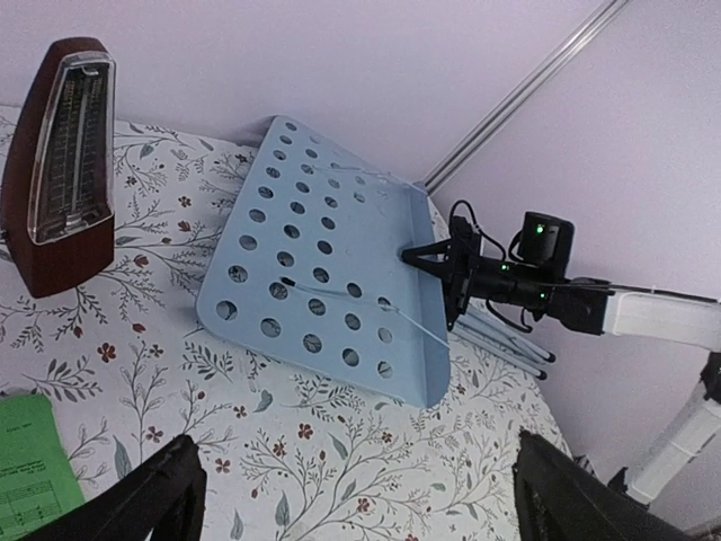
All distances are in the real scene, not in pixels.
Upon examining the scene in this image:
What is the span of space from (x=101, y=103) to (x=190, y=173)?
0.260m

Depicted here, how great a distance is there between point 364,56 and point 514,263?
1.244ft

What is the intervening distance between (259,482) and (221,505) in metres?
0.042

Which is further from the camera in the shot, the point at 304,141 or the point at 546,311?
the point at 304,141

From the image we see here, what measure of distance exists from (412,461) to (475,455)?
0.123 m

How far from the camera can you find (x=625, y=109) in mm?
607

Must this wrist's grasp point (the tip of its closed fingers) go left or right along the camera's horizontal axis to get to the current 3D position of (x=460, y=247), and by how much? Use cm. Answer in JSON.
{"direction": "right", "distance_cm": 12.8}

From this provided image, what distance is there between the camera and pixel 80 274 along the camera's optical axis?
0.277 metres

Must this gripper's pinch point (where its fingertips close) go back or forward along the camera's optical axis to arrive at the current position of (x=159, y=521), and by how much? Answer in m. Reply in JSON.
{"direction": "back", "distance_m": 0.022}

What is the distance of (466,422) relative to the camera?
499mm

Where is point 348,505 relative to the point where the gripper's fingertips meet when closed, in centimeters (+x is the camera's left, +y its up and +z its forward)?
(0.9, -17.9, 22.8)

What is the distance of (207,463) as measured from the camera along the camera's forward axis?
0.272 metres

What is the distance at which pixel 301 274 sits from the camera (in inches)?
16.60

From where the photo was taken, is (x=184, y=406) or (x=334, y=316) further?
(x=334, y=316)

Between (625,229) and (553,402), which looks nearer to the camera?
(625,229)

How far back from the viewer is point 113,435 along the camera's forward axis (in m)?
0.236

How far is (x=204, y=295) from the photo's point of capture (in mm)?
333

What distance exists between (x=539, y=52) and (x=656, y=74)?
0.259 meters

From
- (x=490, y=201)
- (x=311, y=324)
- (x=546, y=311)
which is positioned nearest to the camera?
(x=311, y=324)

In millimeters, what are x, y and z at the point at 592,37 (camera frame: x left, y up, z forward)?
(-517, 502, 635)

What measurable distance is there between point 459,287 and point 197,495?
429mm

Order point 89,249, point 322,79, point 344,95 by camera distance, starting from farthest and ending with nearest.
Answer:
point 344,95, point 322,79, point 89,249

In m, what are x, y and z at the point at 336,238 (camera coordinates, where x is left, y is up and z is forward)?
(0.027, 0.035, 0.491)

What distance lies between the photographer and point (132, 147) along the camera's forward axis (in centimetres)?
41.5

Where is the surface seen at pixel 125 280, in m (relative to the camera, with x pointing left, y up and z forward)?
(0.220, -0.014, 0.320)

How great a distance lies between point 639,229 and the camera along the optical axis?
60.5 centimetres

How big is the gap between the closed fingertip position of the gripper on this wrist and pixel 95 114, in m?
0.256
